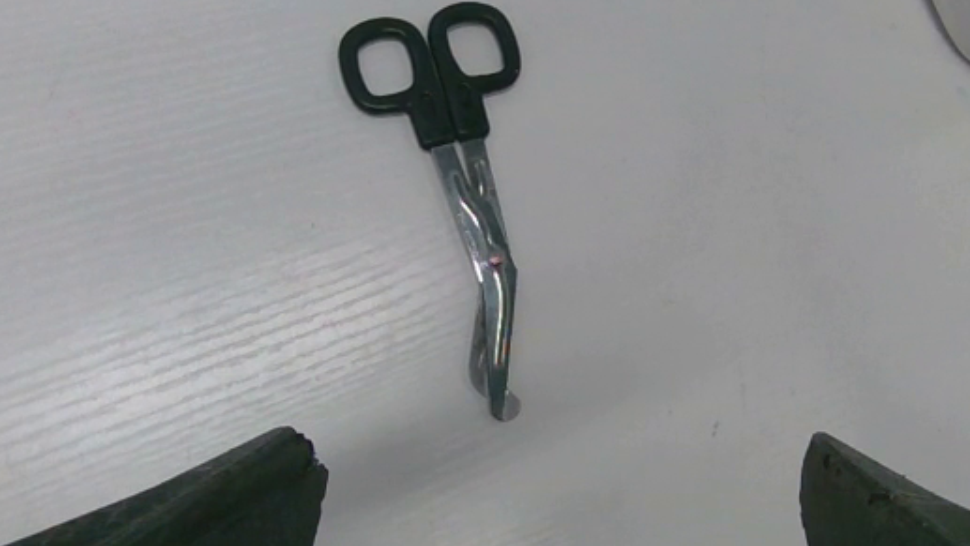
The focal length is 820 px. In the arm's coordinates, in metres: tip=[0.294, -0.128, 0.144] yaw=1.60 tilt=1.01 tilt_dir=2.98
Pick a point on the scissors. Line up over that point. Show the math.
Scissors: pixel (439, 100)
Going straight down, the gripper lands at: (457, 437)
Error right in the picture ≈ -0.010 m
Error up in the picture ≈ 0.116 m
Picture right, in the arm's axes = (cos(yaw), sin(yaw)) = (cos(1.60), sin(1.60)) = (-0.029, 1.000)
Picture up, in the arm's axes = (-sin(yaw), cos(yaw)) = (-1.000, -0.029)
Move = error right · picture right + error up · picture up = -0.010 · (-0.029, 1.000) + 0.116 · (-1.000, -0.029) = (-0.116, -0.013) m
Target = tip + move = (0.294, -0.128) + (-0.116, -0.013) = (0.178, -0.141) m
Distance to move = √((-0.116)² + (-0.013)²) = 0.117 m
Lined up before the move (within 0.02 m)? 0.117 ≥ 0.02, so no
